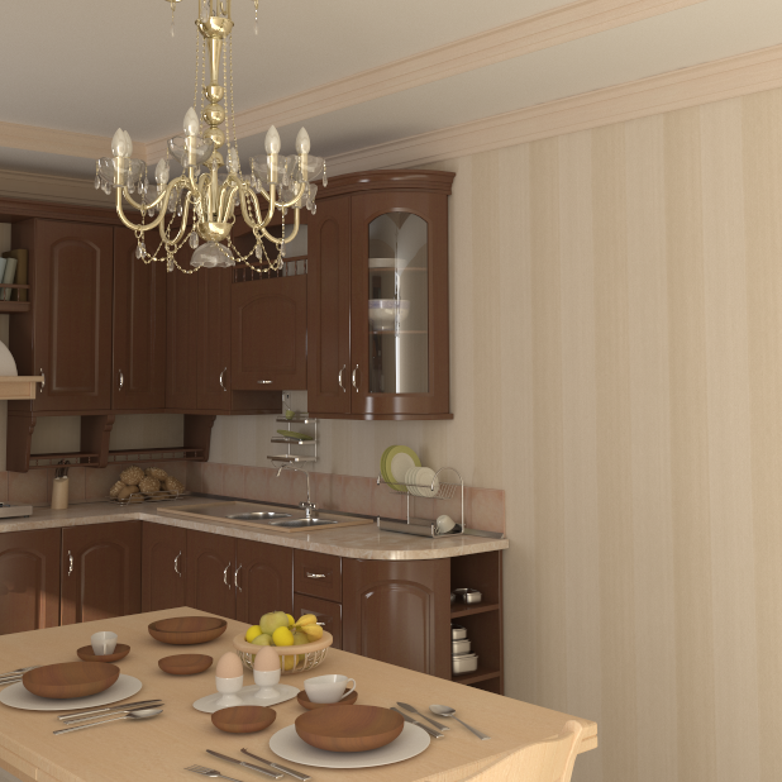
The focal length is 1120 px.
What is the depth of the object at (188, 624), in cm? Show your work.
Endpoints: (149, 626), (226, 622)
Actual span ≈ 20.0 cm
Span in the image = sqrt((226 - 149)^2 + (626 - 622)^2) = 77 px
Distance from the camera = focal length * actual span / span in the image = 1120 * 20.0 / 77 = 290.9 cm
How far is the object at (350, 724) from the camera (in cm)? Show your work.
Endpoints: (296, 727), (403, 727)
Actual span ≈ 19.9 cm
Span in the image = 403 - 296 = 107 px
Distance from the camera = focal length * actual span / span in the image = 1120 * 19.9 / 107 = 208.3 cm
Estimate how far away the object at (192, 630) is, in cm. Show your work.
Endpoints: (148, 631), (226, 628)
Actual span ≈ 20.2 cm
Span in the image = sqrt((226 - 148)^2 + (631 - 628)^2) = 78 px
Distance from the camera = focal length * actual span / span in the image = 1120 * 20.2 / 78 = 290.1 cm
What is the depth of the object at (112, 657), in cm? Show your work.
Endpoints: (76, 654), (130, 651)
Actual span ≈ 13.0 cm
Span in the image = sqrt((130 - 76)^2 + (654 - 651)^2) = 54 px
Distance from the camera = focal length * actual span / span in the image = 1120 * 13.0 / 54 = 269.6 cm
